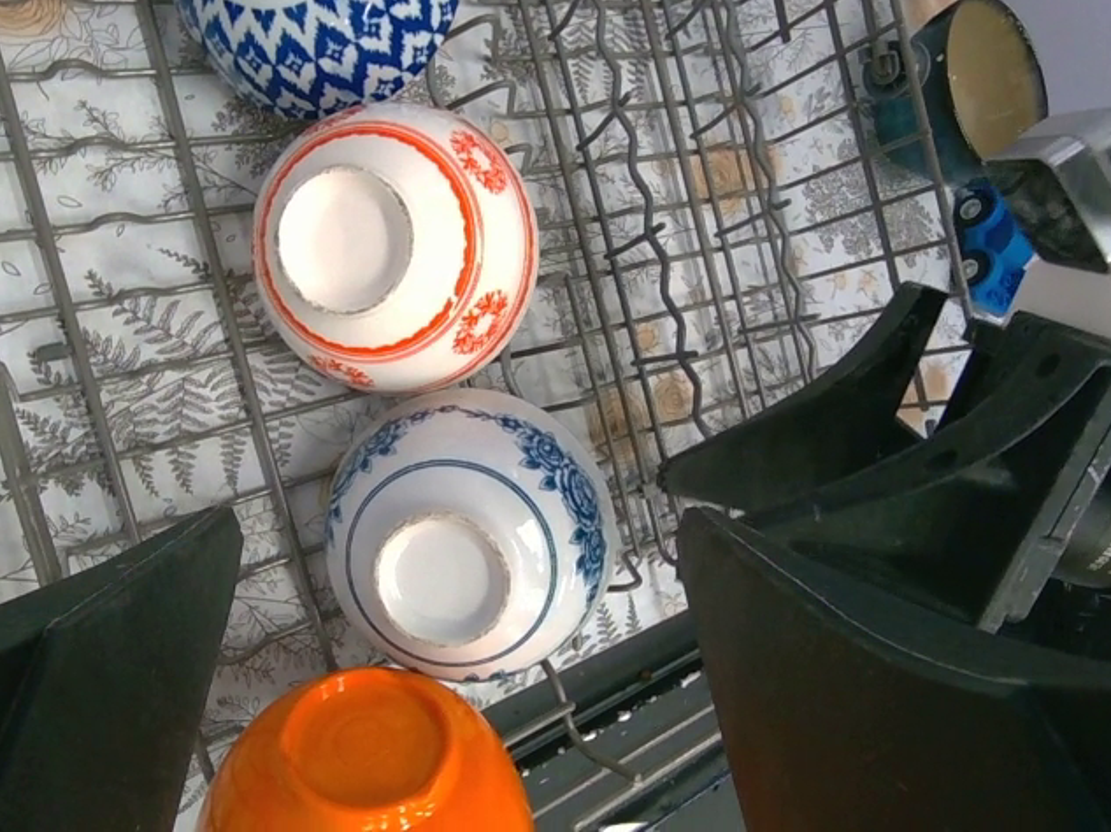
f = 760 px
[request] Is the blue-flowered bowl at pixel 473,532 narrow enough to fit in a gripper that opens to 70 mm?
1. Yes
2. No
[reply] 2
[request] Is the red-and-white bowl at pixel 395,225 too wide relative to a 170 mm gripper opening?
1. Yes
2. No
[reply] 2
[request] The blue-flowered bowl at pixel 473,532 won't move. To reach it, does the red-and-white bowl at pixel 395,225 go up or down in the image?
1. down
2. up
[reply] 1
